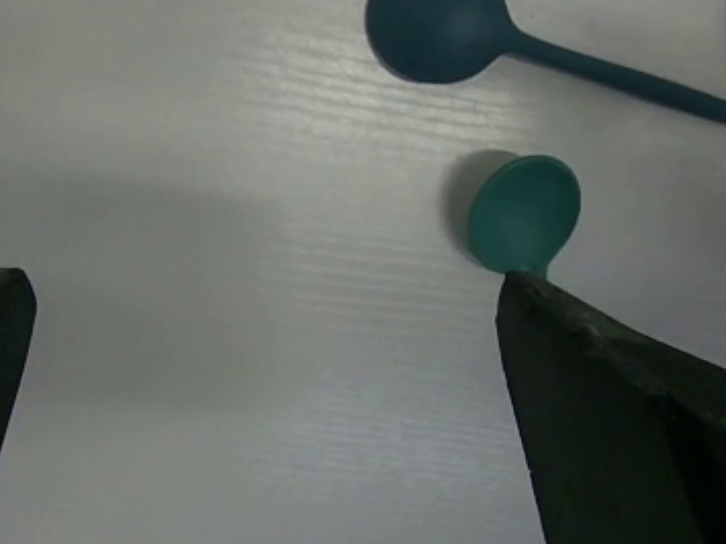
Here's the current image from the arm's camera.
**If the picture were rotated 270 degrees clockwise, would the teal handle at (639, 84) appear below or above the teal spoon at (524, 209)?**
Above

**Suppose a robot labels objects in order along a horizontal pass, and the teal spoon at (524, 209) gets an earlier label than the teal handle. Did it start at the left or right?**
Left

